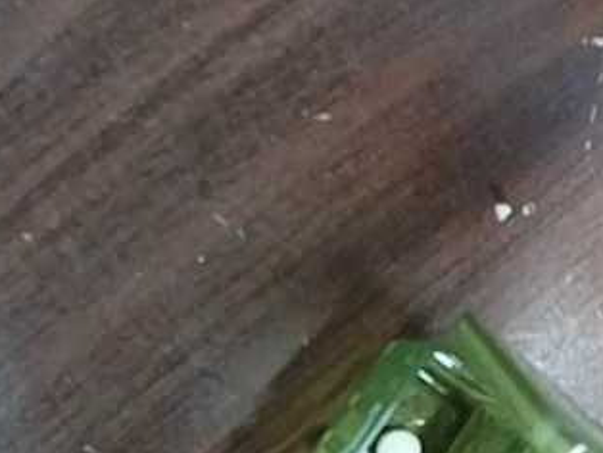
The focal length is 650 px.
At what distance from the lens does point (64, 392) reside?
104 mm

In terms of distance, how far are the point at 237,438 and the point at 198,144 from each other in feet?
0.17

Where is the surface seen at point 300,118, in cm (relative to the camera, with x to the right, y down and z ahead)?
(0.0, -2.0, 11.7)

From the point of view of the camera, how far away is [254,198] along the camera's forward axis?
0.375 ft

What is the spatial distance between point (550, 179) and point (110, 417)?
97 mm

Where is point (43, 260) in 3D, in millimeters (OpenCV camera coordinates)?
(-45, 5, 106)

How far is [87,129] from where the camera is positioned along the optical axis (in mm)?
109

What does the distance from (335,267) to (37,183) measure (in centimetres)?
5.5

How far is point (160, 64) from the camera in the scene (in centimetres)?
11.3

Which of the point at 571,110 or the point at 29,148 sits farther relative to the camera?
the point at 571,110

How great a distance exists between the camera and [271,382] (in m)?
0.11

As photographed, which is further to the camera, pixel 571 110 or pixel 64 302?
pixel 571 110

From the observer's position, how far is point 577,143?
12.9cm

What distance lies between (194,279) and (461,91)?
0.06 metres

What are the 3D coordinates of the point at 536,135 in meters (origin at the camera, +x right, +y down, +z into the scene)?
(0.048, -0.020, 0.127)

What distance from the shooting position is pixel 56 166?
0.11 metres

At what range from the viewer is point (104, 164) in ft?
0.36

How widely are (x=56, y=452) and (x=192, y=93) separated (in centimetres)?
6.8

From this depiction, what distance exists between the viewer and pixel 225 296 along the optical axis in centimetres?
11.2
